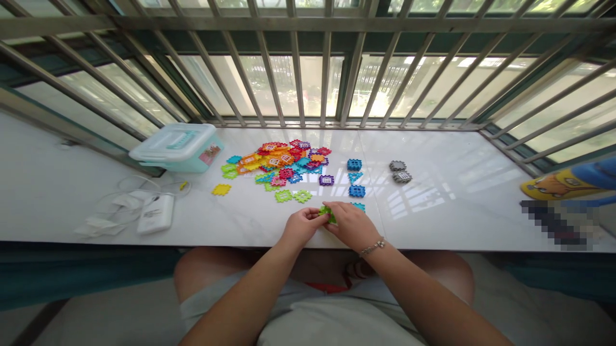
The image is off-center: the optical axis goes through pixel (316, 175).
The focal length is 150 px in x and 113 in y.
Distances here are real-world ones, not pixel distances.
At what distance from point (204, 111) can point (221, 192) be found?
614 mm

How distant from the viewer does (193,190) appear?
514mm

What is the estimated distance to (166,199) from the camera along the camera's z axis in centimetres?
46.8

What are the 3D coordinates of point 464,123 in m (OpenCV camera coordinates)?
(0.724, -0.337, 0.732)

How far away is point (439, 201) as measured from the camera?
3.453 ft

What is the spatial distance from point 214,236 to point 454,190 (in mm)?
1302

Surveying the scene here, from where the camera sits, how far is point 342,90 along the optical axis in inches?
24.78

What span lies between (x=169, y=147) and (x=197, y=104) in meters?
0.41

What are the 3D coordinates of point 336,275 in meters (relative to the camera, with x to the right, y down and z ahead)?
(0.099, 0.684, 0.768)

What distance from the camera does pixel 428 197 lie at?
1.18 metres

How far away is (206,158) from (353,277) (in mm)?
998

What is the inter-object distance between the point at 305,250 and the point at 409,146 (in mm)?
1063

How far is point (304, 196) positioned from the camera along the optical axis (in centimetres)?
49.1

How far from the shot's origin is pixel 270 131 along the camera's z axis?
0.77m

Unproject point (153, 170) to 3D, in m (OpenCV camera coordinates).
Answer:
(-0.597, -0.026, 0.540)

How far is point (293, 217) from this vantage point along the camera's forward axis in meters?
0.38

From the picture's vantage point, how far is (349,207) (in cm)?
35.6
